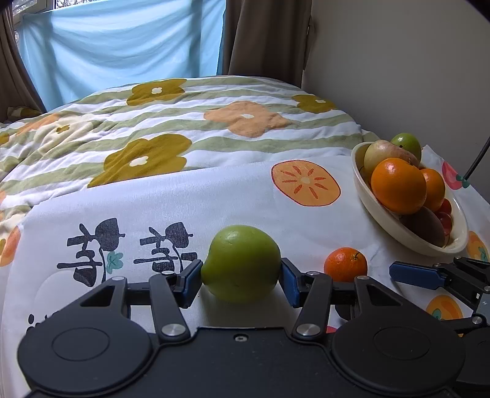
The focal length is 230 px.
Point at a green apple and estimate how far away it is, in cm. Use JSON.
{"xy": [242, 263], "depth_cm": 12.1}
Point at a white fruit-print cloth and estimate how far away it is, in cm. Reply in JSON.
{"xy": [214, 199], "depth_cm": 22.4}
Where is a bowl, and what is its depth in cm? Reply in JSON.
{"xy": [398, 233], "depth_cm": 18.5}
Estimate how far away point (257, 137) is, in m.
0.67
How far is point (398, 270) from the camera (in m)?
0.16
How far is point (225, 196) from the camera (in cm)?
22.8
